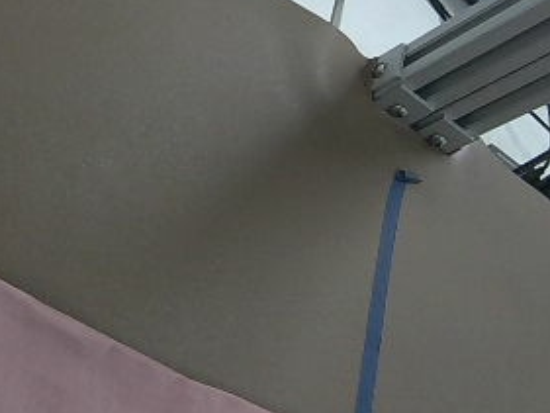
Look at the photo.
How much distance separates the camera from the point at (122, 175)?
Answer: Looking through the camera, the point at (122, 175) is about 38.9 cm away.
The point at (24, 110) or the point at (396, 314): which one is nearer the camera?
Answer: Between the point at (24, 110) and the point at (396, 314), the one closer to the camera is the point at (24, 110).
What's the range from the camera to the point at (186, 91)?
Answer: From the lens, the point at (186, 91) is about 43.0 cm away.
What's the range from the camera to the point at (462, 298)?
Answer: Seen from the camera, the point at (462, 298) lies at a depth of 51.0 cm.
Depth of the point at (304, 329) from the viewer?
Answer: Along the camera's viewing axis, the point at (304, 329) is 42.7 cm out.
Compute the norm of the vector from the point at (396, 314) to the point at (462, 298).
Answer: Taking depth into account, the point at (396, 314) and the point at (462, 298) are 5.7 cm apart.
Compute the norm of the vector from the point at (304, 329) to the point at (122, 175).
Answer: The straight-line distance between the point at (304, 329) and the point at (122, 175) is 11.2 cm.
